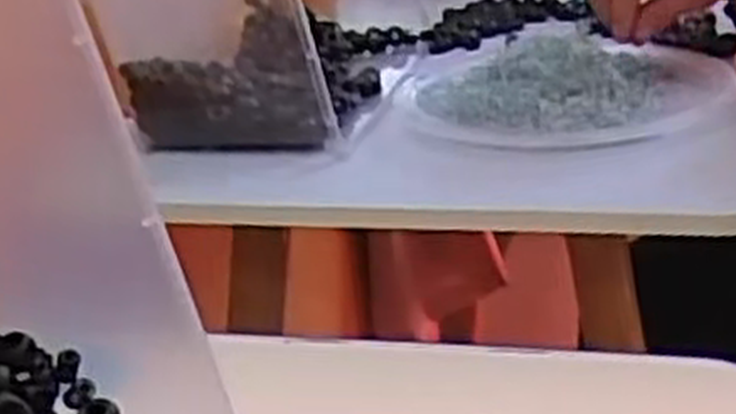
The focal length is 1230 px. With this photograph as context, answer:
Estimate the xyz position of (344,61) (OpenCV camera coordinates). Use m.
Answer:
(-0.018, -0.120, 1.022)

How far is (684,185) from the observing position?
27.62 inches

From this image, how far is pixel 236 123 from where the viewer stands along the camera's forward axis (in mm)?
844

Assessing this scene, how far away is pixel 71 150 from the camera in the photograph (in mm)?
781

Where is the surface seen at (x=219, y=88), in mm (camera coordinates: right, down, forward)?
(-99, -81, 860)

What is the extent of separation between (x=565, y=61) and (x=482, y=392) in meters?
0.28

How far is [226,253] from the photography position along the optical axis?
2.812ft

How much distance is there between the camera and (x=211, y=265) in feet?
2.87

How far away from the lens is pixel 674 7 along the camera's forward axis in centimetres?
87.6

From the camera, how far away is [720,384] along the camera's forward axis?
63.7cm

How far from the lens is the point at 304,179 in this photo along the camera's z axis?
31.25 inches

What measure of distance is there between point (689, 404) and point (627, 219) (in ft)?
0.35

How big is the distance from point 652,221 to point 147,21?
0.53 meters

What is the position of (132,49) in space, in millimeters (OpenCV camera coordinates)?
(-196, -133, 1072)

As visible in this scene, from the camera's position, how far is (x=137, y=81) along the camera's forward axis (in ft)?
2.83
